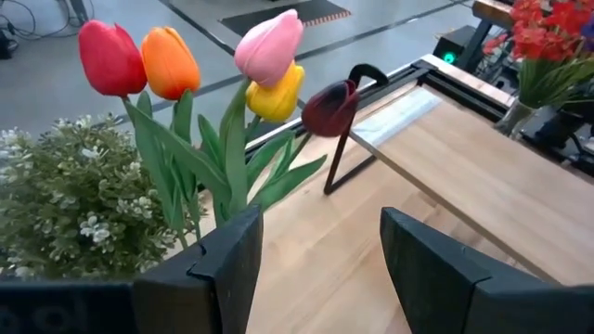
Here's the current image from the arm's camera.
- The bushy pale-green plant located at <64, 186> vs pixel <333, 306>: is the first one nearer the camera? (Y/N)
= Y.
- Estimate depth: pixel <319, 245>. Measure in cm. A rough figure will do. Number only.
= 45
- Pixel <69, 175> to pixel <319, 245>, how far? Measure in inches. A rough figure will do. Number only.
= 13
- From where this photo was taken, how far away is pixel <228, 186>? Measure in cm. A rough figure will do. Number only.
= 20
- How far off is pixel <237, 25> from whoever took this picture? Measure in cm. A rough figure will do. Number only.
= 276
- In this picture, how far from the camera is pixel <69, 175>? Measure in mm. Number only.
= 230
